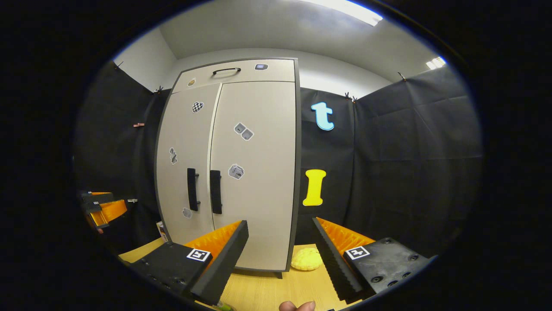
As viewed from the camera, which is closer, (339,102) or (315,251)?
(315,251)

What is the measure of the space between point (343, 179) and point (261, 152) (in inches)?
38.80

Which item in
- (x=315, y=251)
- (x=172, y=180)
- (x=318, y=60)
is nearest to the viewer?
(x=172, y=180)

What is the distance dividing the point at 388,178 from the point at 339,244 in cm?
97.6

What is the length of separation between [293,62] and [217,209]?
0.668 meters

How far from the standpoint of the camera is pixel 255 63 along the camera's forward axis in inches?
16.58

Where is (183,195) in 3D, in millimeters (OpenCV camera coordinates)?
(-303, 133, 359)

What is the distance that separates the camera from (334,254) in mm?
66

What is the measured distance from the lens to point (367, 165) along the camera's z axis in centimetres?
95.5

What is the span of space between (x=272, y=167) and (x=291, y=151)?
2.86 inches

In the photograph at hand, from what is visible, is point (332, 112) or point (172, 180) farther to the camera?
point (332, 112)

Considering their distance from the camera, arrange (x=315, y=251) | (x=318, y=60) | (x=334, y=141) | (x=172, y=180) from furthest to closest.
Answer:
(x=318, y=60)
(x=334, y=141)
(x=315, y=251)
(x=172, y=180)

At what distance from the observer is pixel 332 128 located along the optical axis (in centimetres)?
110.1

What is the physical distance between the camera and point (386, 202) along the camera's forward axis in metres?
0.690

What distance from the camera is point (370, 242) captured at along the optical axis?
7.0 centimetres

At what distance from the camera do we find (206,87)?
1.291 feet

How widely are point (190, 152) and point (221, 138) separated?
0.370ft

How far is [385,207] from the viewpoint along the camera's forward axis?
68.8 centimetres

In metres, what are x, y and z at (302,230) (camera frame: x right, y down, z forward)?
(0.219, 0.686, 1.010)

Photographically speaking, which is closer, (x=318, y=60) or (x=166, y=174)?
(x=166, y=174)

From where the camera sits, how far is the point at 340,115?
45.29 inches

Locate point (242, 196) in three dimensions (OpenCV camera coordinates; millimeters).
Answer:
(-97, 118, 362)

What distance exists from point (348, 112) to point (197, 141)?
52.63 inches
